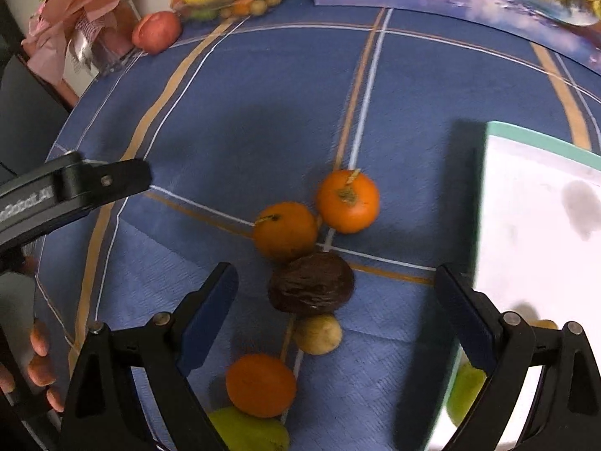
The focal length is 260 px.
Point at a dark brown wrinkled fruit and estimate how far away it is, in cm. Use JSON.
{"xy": [317, 283], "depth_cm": 11.7}
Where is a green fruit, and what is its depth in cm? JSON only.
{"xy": [468, 382], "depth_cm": 8.3}
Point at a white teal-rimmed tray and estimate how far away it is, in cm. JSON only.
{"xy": [543, 234], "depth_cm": 13.0}
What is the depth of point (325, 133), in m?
0.18
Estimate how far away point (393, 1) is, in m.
0.25
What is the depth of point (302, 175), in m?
0.17
